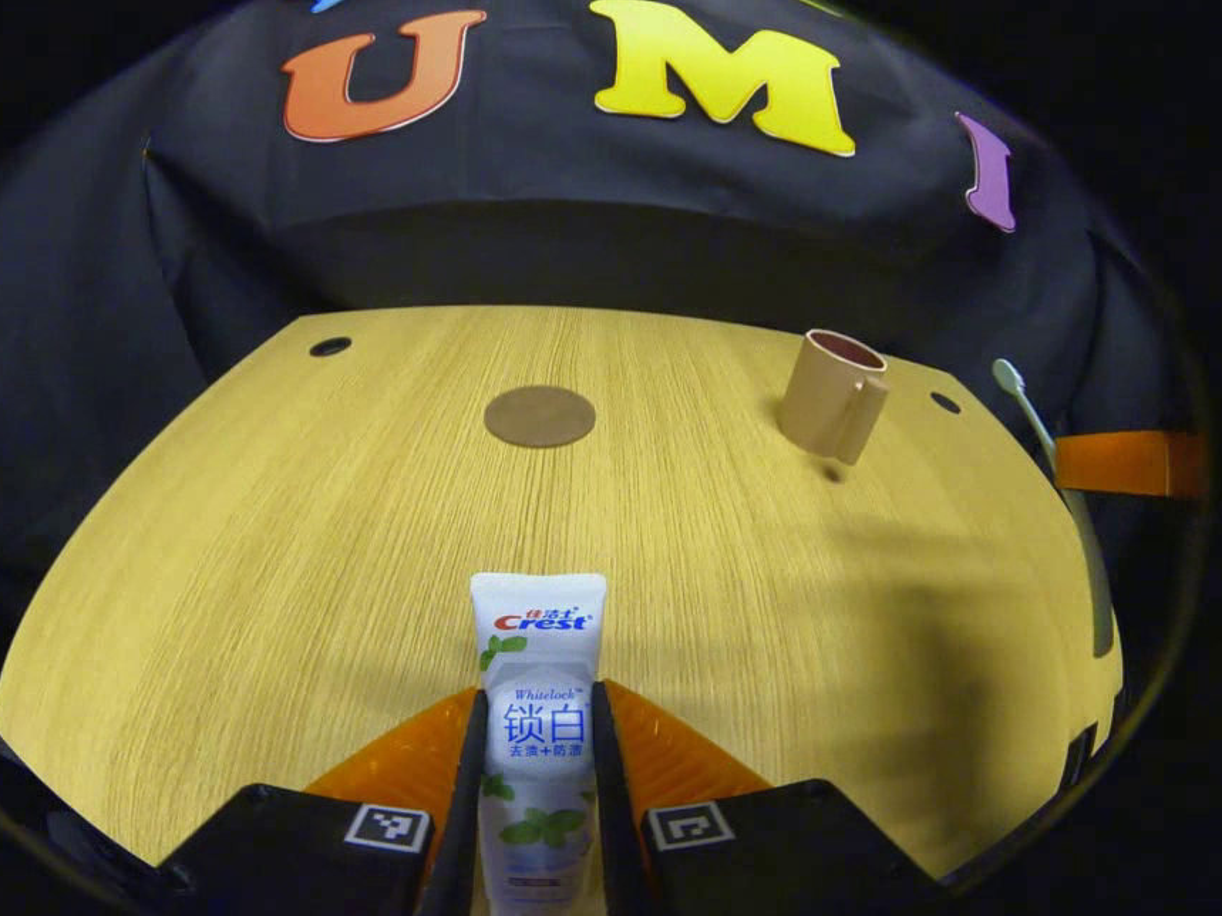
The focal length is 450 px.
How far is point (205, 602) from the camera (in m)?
0.240
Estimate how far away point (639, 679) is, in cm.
21.9
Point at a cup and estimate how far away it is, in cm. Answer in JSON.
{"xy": [837, 391], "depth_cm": 29.7}
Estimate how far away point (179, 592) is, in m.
0.243
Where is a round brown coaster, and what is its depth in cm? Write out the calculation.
Pixel: (539, 417)
Edges: (484, 416), (595, 416)
Size in the image = 595 - 484 = 111 px
True size: about 9.5 cm
Depth = focal length * true size / size in the image = 450 * 9.5 / 111 = 38.5 cm
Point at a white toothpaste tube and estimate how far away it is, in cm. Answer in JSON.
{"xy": [532, 609], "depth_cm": 14.5}
